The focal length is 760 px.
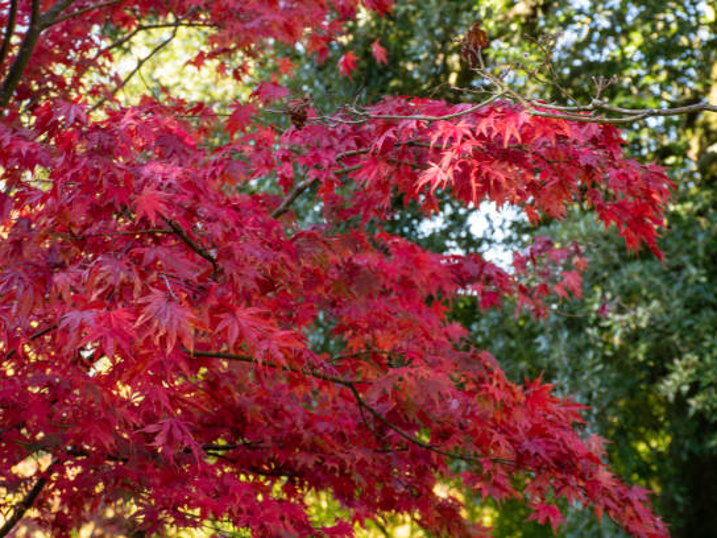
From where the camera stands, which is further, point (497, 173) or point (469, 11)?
point (469, 11)

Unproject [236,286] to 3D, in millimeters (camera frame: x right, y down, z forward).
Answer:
(-339, 49, 2122)

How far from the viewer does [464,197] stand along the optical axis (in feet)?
7.32

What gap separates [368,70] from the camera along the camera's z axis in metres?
6.96

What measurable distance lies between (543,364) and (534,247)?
7.88 ft

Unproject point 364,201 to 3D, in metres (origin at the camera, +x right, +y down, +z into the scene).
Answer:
(0.02, -0.26, 2.92)

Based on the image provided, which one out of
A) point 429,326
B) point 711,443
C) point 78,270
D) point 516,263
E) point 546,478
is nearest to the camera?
point 78,270

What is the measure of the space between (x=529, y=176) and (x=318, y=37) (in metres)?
2.24

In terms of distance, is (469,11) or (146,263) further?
(469,11)

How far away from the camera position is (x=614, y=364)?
220 inches

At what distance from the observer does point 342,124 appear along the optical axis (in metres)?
2.63

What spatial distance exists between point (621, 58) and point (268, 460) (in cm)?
487

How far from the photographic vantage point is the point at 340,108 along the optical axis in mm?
2417

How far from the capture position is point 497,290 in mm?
3341

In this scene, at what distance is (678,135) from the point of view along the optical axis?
5.96m

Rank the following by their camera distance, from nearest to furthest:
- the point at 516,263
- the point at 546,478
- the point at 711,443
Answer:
the point at 546,478, the point at 516,263, the point at 711,443

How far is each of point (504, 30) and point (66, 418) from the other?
17.1 feet

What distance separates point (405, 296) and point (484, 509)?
6.35 m

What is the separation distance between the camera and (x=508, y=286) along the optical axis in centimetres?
338

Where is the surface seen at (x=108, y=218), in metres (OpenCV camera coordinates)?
(-0.69, -0.14, 2.10)

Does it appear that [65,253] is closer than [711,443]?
Yes

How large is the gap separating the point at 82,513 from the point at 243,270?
152cm

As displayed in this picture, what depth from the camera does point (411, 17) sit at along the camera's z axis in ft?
22.2
